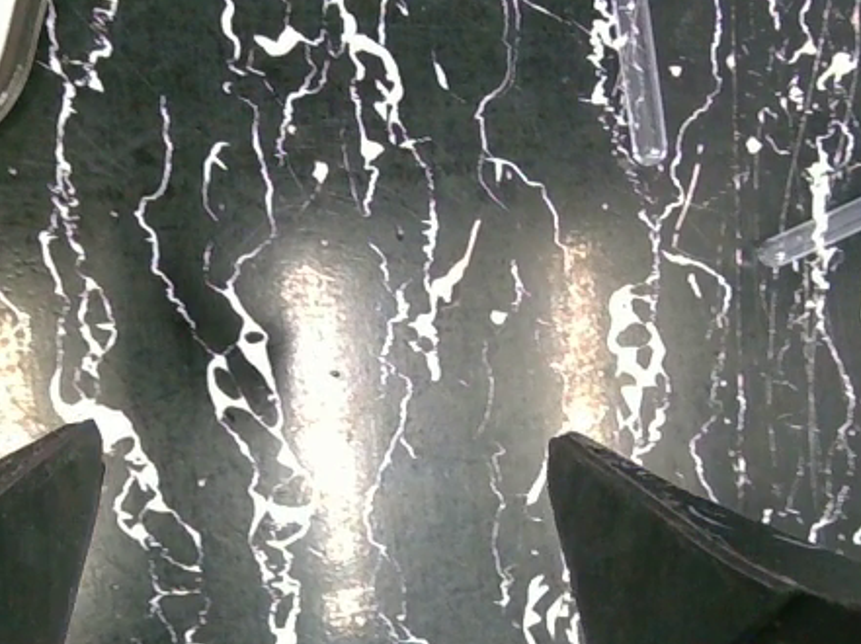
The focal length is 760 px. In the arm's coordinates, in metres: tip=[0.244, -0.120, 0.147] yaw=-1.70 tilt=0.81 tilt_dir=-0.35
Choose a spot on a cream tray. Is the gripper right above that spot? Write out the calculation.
Cream tray: pixel (4, 45)
Spot straight below the gripper: (246, 366)
Error right in the image ~ -0.079 m
Error up in the image ~ 0.106 m
Image right, in the arm's axes = (cos(yaw), sin(yaw)) = (cos(-1.70), sin(-1.70)) = (-0.129, -0.992)
Image up, in the arm's axes = (-sin(yaw), cos(yaw)) = (0.992, -0.129)
Move = error right * image right + error up * image up = -0.079 * (-0.129, -0.992) + 0.106 * (0.992, -0.129) = (0.115, 0.065) m
Goal = tip + move = (0.244, -0.120) + (0.115, 0.065) = (0.359, -0.055) m
Length of the move = sqrt(0.115**2 + 0.065**2) = 0.132 m
Lined up (within 0.02 m)? 0.132 >= 0.02, so no
